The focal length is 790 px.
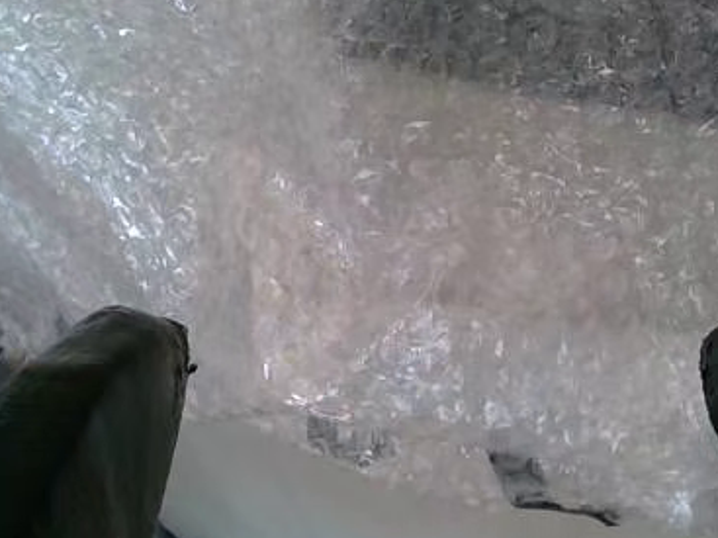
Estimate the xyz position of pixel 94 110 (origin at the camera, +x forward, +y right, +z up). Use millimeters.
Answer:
(243, -79, 47)

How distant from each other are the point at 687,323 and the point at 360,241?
0.286 ft

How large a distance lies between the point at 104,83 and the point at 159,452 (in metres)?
0.166

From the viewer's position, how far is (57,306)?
31.4 centimetres

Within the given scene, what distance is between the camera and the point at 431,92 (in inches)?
7.41

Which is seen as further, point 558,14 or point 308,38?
point 308,38

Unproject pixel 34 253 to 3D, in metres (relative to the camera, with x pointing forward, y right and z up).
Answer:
(0.296, -0.119, 0.006)

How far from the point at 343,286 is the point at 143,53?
8.5 cm

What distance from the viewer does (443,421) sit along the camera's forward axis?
24.0 centimetres

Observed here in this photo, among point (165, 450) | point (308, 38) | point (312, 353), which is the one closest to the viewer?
point (165, 450)

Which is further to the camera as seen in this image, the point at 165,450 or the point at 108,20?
the point at 108,20

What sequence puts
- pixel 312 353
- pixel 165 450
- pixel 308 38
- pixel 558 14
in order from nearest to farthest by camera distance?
pixel 165 450
pixel 558 14
pixel 308 38
pixel 312 353

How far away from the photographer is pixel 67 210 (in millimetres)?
271

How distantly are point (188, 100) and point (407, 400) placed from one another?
0.354 feet

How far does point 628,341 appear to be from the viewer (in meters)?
0.200

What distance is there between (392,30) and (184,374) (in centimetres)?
10.6

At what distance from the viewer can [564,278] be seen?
200 millimetres

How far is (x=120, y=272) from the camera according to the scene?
0.278 metres

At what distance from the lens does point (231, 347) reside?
26.9 centimetres

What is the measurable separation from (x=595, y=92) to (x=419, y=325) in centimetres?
8.3

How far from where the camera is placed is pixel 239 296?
0.834 feet

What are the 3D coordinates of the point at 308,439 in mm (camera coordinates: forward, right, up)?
(271, -17, -58)

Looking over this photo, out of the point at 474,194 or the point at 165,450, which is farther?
the point at 474,194
